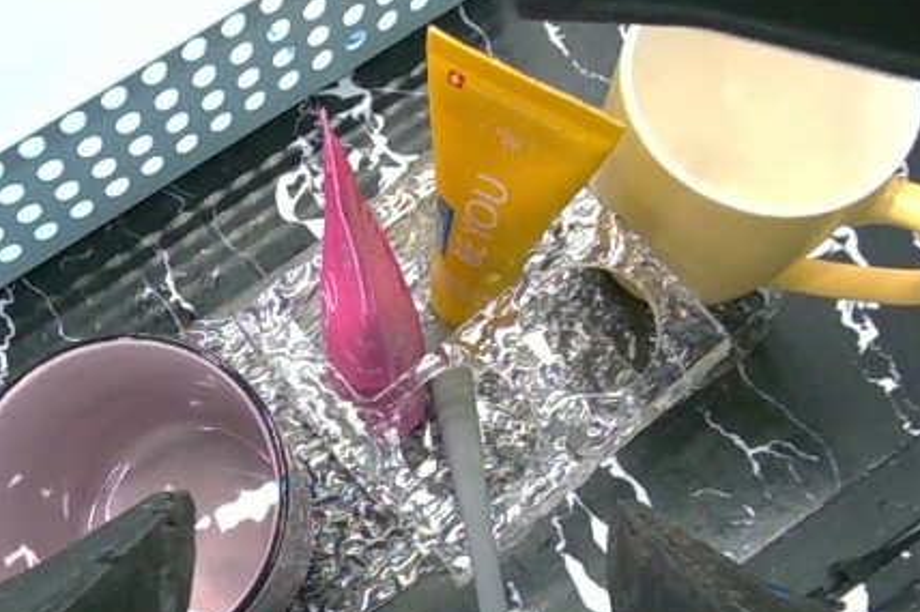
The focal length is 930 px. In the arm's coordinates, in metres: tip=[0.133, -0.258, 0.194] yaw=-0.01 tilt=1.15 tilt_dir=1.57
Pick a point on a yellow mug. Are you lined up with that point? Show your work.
Yellow mug: pixel (753, 164)
Where the gripper would land if lowered straight down: (407, 602)
Error right in the image ≈ 0.091 m
Error up in the image ≈ 0.105 m
Image right, in the arm's axes = (cos(yaw), sin(yaw)) = (cos(-0.01), sin(-0.01)) = (1.000, -0.010)
Image up, in the arm's axes = (-sin(yaw), cos(yaw)) = (0.010, 1.000)
Move = error right × image right + error up × image up = 0.091 × (1.000, -0.010) + 0.105 × (0.010, 1.000) = (0.092, 0.104) m
Goal = tip + move = (0.133, -0.258) + (0.092, 0.104) = (0.225, -0.154) m
Distance to move = √(0.092² + 0.104²) = 0.139 m
Lined up (within 0.02 m)? 0.139 ≥ 0.02, so no
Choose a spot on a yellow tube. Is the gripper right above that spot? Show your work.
Yellow tube: pixel (525, 142)
Where the gripper would land if lowered straight down: (407, 602)
Error right in the image ≈ 0.027 m
Error up in the image ≈ 0.091 m
Image right, in the arm's axes = (cos(yaw), sin(yaw)) = (cos(-0.01), sin(-0.01)) = (1.000, -0.010)
Image up, in the arm's axes = (-sin(yaw), cos(yaw)) = (0.010, 1.000)
Move = error right × image right + error up × image up = 0.027 × (1.000, -0.010) + 0.091 × (0.010, 1.000) = (0.028, 0.091) m
Goal = tip + move = (0.133, -0.258) + (0.028, 0.091) = (0.161, -0.167) m
Distance to move = √(0.028² + 0.091²) = 0.095 m
Lined up (within 0.02 m)? 0.095 ≥ 0.02, so no
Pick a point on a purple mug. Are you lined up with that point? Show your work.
Purple mug: pixel (127, 424)
Where the gripper would land if lowered straight down: (407, 602)
Error right in the image ≈ -0.090 m
Error up in the image ≈ 0.053 m
Image right, in the arm's axes = (cos(yaw), sin(yaw)) = (cos(-0.01), sin(-0.01)) = (1.000, -0.010)
Image up, in the arm's axes = (-sin(yaw), cos(yaw)) = (0.010, 1.000)
Move = error right × image right + error up × image up = -0.090 × (1.000, -0.010) + 0.053 × (0.010, 1.000) = (-0.089, 0.054) m
Goal = tip + move = (0.133, -0.258) + (-0.089, 0.054) = (0.044, -0.204) m
Distance to move = √((-0.089)² + 0.054²) = 0.104 m
Lined up (within 0.02 m)? 0.104 ≥ 0.02, so no
